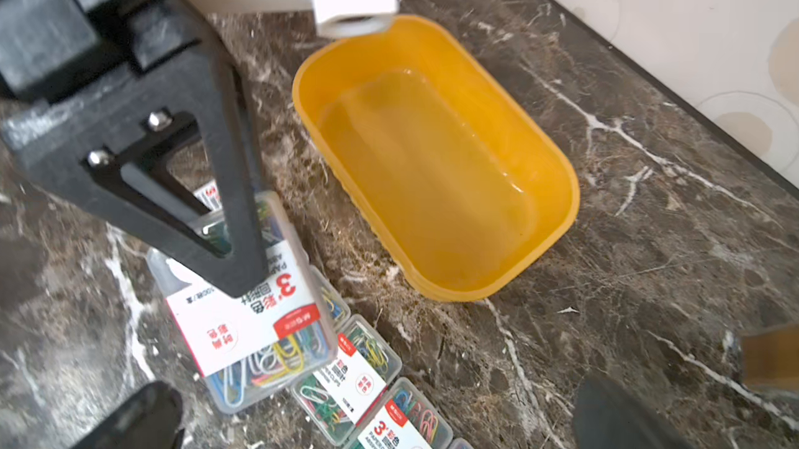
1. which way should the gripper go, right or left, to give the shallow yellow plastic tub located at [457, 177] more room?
left
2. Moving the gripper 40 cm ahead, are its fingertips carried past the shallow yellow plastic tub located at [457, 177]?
Yes
